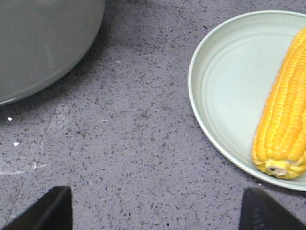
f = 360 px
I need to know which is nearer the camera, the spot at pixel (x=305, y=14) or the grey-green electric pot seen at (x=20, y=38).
grey-green electric pot seen at (x=20, y=38)
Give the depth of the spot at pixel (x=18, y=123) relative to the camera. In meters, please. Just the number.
0.340
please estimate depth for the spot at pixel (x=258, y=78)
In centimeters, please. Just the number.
36.7
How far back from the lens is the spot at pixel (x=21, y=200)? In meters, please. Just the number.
0.305
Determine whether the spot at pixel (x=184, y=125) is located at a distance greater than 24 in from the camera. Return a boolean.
False
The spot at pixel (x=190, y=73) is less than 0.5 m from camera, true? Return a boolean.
True
